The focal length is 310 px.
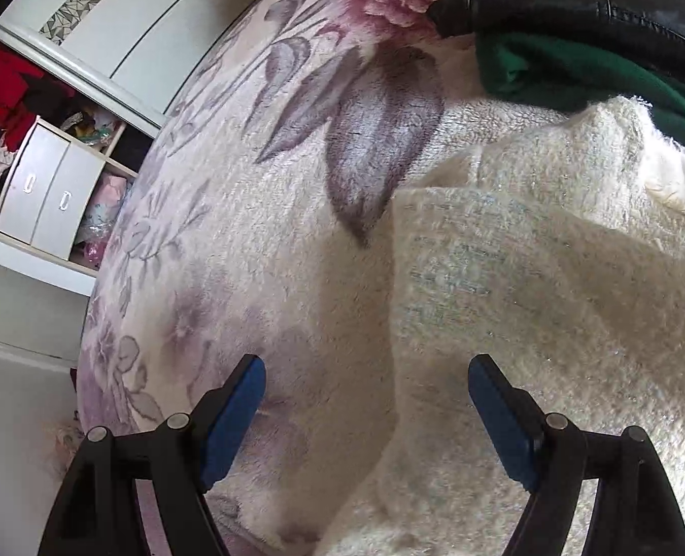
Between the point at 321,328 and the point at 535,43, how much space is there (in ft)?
0.84

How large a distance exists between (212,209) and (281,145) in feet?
0.37

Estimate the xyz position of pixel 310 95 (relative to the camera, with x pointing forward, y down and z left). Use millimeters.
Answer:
(325, -215, 41)

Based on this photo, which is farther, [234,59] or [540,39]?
[234,59]

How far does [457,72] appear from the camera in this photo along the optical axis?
22.9 cm

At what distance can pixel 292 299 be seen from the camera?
24.2 cm

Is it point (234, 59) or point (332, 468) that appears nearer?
point (332, 468)

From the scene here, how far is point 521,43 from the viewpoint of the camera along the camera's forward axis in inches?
5.74

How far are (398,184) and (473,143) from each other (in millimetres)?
66

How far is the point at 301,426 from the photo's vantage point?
0.20 metres

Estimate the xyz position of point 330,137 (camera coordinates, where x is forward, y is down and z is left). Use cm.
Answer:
(28.0, -13.4, 1.3)

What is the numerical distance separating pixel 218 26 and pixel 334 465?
158.1 cm

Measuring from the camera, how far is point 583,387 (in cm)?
9.7

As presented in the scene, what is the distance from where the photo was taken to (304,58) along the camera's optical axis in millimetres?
372

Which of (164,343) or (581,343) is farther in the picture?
(164,343)

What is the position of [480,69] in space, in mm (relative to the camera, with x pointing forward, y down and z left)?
(189, -164, -105)

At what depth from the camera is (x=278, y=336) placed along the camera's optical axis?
0.24 meters

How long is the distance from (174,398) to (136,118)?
115.5 centimetres

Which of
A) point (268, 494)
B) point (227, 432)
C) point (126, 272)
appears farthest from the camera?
point (126, 272)

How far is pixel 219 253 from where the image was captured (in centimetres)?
31.5

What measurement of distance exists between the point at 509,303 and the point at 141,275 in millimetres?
486

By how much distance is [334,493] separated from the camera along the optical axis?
0.18 meters

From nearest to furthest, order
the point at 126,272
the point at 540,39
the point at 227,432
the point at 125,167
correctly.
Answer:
the point at 227,432, the point at 540,39, the point at 126,272, the point at 125,167
